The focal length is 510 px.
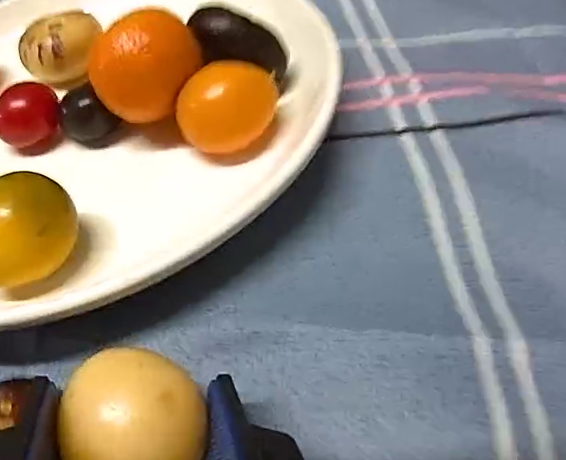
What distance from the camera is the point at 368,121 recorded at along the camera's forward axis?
0.702 ft

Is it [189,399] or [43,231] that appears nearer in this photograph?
[189,399]

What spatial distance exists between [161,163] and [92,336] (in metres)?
0.080

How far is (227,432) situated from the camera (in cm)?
9.8

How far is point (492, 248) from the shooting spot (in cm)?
17.2

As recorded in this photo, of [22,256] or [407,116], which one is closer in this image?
[22,256]

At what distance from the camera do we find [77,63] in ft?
0.761

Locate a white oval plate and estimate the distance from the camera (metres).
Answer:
(210,225), 0.142 metres

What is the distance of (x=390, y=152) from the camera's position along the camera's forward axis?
20.1cm

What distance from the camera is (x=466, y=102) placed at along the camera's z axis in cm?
21.5

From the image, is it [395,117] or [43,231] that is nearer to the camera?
[43,231]

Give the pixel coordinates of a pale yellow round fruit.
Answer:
(131, 426)

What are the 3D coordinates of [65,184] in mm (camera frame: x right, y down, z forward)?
(-89, -20, 198)

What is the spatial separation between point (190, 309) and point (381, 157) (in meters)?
0.097

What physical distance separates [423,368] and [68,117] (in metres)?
0.167

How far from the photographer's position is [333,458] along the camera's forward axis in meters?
0.127

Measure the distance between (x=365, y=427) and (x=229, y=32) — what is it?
0.150 metres

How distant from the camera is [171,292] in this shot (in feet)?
0.530

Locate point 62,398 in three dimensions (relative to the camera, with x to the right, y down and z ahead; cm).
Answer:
(-5.3, 4.2, 11.4)
